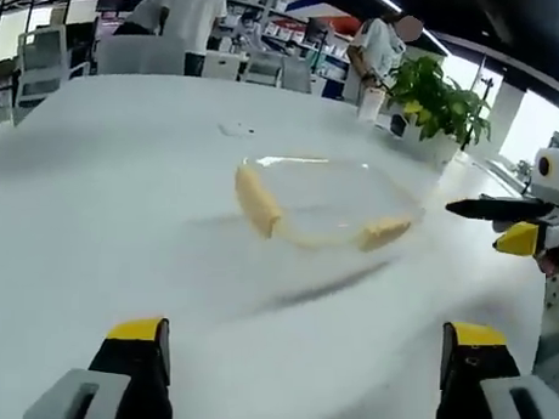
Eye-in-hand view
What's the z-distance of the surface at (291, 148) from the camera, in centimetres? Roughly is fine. about 47 centimetres
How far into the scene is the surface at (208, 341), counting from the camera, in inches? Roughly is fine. about 6 inches
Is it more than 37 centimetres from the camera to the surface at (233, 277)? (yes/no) no
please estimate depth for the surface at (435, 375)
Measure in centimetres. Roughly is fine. about 15 centimetres
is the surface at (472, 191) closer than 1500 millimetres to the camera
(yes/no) yes
